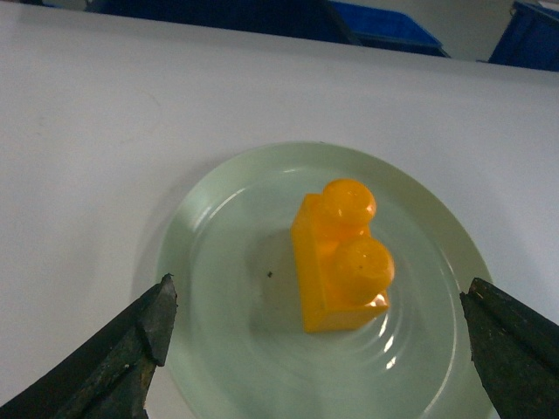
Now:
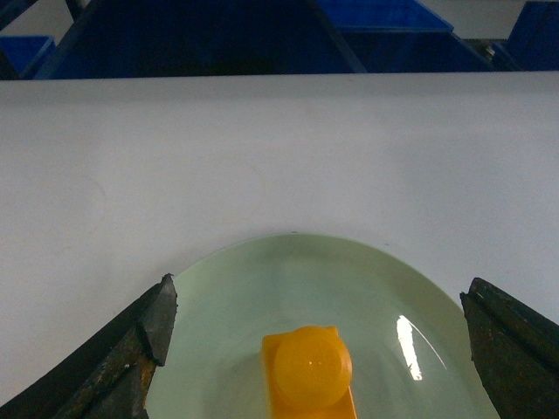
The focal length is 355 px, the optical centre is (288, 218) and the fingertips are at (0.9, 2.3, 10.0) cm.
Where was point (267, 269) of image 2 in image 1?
[296, 171]
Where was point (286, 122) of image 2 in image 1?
[309, 74]
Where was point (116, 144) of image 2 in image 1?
[168, 70]
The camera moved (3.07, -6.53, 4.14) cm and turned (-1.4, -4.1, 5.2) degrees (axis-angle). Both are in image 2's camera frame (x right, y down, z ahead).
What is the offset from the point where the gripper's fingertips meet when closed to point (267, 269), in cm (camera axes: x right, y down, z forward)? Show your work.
Same point in image 1: (296, 171)
Lens distortion: small
Without the rotation = (296, 171) rotated by (1.4, 4.1, -5.2) degrees = (317, 160)
Parallax in y = 160 - 269 = -109 px
Pixels from centre = 160 - 218 = -58 px
Depth = (focal length · move down - pixels from centre · move ahead) / parallax = (355 · (-6.53) - (-58) · 4.14) / (-109) = (-2318.15 - (-240.12)) / (-109) = -2078.03 / (-109) = 19.1 cm
Right of the camera = (x - centre x) · depth / focal length = (267 - 288) · 19.1 / 355 = -1.1 cm
Down from the camera = (y - centre y) · depth / focal length = (269 - 218) · 19.1 / 355 = 2.7 cm
Offset = (right, down, depth) - fingertips = (-1.1, 2.7, 19.1) - (0.9, 2.3, 10.0) = (-2.0, 0.4, 9.1) cm
Between the fingers? no
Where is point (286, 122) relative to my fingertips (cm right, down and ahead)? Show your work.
Same point in image 1: (309, 74)
Lens distortion: small
Without the rotation = (309, 74) rotated by (1.4, 4.1, -5.2) degrees = (321, 60)
Parallax in y = 60 - 122 = -62 px
Pixels from centre = 60 - 218 = -158 px
Depth = (focal length · move down - pixels from centre · move ahead) / parallax = (355 · (-6.53) - (-158) · 4.14) / (-62) = (-2318.15 - (-654.12)) / (-62) = -1664.03 / (-62) = 26.8 cm
Right of the camera = (x - centre x) · depth / focal length = (286 - 288) · 26.8 / 355 = -0.2 cm
Down from the camera = (y - centre y) · depth / focal length = (122 - 218) · 26.8 / 355 = -7.2 cm
Offset = (right, down, depth) - fingertips = (-0.2, -7.2, 26.8) - (0.9, 2.3, 10.0) = (-1.1, -9.5, 16.8) cm
Between the fingers? no
